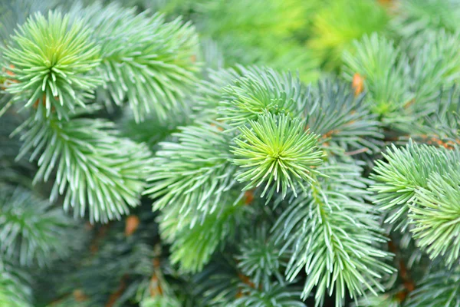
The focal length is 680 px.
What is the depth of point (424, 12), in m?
0.398
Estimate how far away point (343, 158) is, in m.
0.312
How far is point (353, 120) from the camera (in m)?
0.319
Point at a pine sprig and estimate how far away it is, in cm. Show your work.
Location: (87, 163)
Opposite edges: (22, 125), (139, 197)
Apparent span = √((139 - 22)² + (197 - 125)²) = 137 px
Actual span ≈ 6.5 cm
Depth = focal length · actual span / apparent span = 680 · 6.5 / 137 = 32.3 cm
